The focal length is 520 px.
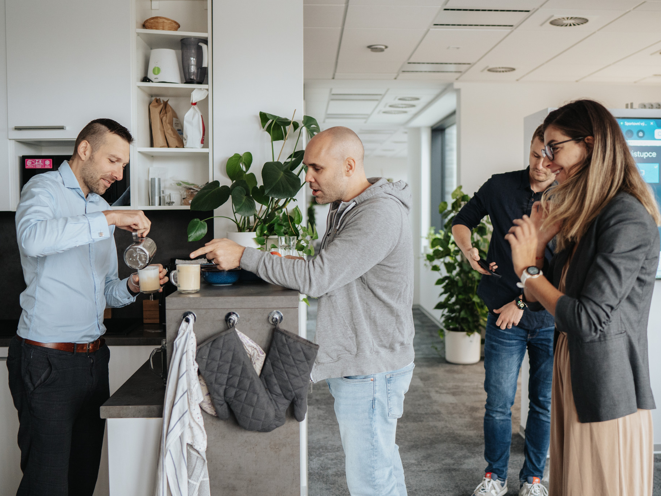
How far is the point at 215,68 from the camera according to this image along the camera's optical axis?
253cm

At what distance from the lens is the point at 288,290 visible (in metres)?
1.49

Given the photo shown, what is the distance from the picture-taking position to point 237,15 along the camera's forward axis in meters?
2.51

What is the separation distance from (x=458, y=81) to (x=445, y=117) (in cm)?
155

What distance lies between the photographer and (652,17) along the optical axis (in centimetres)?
358

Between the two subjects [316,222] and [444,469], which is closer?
[444,469]

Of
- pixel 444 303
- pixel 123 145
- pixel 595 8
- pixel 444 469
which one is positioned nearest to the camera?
pixel 123 145

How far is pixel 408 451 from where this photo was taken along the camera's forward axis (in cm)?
303

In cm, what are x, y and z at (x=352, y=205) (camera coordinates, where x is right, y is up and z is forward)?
(7, 13, 157)

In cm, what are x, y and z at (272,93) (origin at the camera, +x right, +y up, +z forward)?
(-28, 75, 253)

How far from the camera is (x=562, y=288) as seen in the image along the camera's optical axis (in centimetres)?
147

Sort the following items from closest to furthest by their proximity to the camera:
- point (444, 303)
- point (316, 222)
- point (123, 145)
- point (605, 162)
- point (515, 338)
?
point (605, 162), point (123, 145), point (515, 338), point (444, 303), point (316, 222)

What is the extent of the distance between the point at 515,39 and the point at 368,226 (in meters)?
3.32

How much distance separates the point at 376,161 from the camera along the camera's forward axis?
14.3m

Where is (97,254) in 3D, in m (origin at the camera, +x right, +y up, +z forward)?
(-0.86, -0.02, 1.93)

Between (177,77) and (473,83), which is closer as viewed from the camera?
(177,77)

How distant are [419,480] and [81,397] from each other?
1.73 m

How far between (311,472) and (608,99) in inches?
197

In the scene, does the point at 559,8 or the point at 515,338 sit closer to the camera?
the point at 515,338

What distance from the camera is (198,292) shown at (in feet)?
4.74

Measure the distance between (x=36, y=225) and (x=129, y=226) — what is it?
0.28 m

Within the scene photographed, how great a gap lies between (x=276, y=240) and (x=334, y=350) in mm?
825

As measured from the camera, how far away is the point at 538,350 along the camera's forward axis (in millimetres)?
2320
